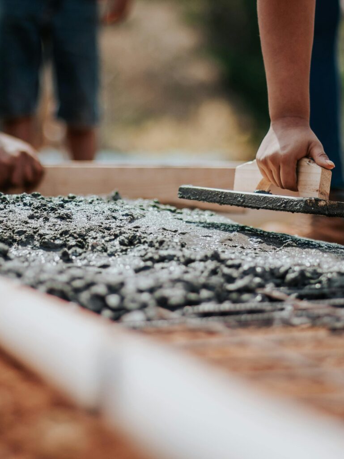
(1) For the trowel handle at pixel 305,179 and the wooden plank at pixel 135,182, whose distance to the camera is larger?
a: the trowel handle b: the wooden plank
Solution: b
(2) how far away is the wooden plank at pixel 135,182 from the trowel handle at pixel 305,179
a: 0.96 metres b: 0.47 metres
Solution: b
